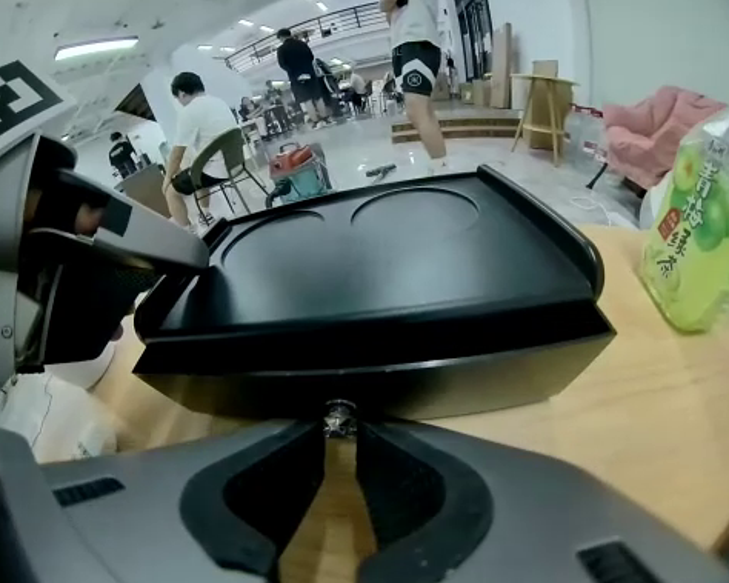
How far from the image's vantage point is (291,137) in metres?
3.34

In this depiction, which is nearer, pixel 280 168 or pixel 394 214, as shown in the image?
pixel 394 214

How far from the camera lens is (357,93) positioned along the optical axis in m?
5.28

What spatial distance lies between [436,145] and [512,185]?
4.643 feet

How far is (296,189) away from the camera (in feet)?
4.12

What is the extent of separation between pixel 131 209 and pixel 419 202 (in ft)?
0.57

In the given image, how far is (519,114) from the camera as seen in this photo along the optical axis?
95.64 inches

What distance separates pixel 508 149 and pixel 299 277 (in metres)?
2.72

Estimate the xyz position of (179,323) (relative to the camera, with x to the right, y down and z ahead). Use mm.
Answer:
(-105, 18, 108)

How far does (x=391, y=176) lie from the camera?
1746mm

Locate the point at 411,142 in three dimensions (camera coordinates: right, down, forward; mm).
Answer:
(606, -1825, 2580)

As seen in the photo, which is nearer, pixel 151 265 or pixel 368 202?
pixel 151 265

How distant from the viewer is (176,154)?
116.1cm

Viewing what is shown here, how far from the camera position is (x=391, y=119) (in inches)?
116.39

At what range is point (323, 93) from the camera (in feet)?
10.37

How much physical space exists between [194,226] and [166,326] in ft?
6.67

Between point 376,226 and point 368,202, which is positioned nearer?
point 376,226

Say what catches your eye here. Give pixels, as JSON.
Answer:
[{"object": "small knob", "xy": [339, 419]}]
